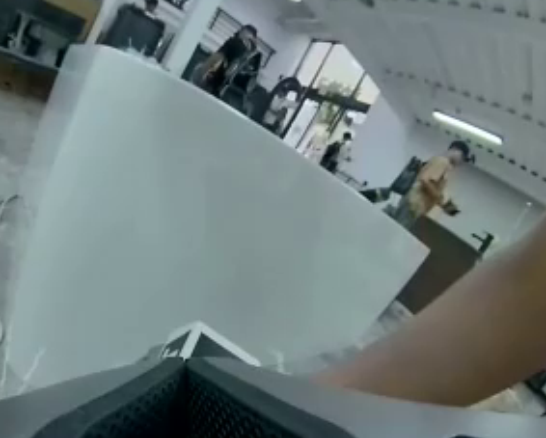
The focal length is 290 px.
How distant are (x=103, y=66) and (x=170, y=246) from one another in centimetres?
23.9

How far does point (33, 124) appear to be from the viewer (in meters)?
1.47

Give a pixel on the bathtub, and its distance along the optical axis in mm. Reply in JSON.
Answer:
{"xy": [191, 205], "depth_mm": 359}

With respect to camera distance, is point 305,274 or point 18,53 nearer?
point 305,274

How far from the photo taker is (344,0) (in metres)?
3.58

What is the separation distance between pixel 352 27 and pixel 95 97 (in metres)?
5.02

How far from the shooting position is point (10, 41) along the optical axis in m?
1.64

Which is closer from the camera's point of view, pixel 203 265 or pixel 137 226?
pixel 137 226

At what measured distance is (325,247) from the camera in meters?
0.64

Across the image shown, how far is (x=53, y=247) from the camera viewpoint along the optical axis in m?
0.30

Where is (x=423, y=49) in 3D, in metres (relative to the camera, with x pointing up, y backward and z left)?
(2.300, -3.806, -2.229)

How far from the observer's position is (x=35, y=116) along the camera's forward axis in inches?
64.04

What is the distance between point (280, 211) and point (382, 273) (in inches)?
27.05

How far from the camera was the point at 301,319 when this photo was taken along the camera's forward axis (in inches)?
30.95

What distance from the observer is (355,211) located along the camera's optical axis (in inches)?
25.12

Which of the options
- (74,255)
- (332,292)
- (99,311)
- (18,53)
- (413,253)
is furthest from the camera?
(18,53)

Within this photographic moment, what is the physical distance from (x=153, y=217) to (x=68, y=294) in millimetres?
165

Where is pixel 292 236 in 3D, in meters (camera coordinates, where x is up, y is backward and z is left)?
(-0.031, -0.532, -0.035)
